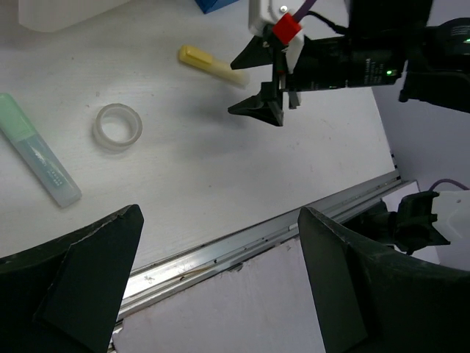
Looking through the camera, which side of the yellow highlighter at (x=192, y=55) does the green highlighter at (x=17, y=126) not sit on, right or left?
right
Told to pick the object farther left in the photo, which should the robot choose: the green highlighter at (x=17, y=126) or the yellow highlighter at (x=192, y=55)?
the green highlighter
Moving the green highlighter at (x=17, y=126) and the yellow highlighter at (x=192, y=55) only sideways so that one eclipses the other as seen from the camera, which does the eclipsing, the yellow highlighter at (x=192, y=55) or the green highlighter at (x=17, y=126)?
the green highlighter
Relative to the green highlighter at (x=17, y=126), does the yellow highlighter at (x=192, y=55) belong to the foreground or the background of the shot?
the background
